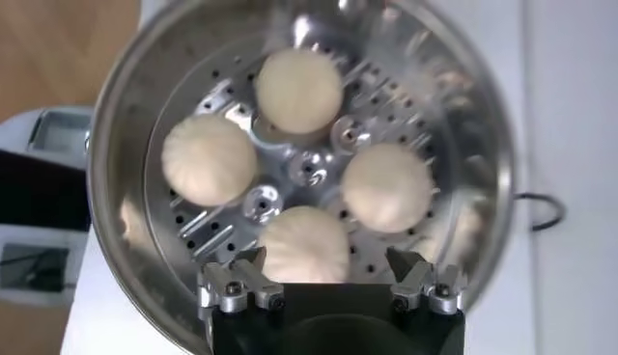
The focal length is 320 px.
**Distance between the steamer at column 126, row 116 and the spot at pixel column 318, row 71 please
Answer in m. Format: JSON**
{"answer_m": 0.152}

**For this image, determine the depth of the steamer at column 126, row 116. Answer in m. Format: JSON**
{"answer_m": 0.235}

**How far is the spot at pixel column 583, row 295 to the spot at pixel column 483, row 157 (m)? Format: JSON**
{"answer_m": 0.358}

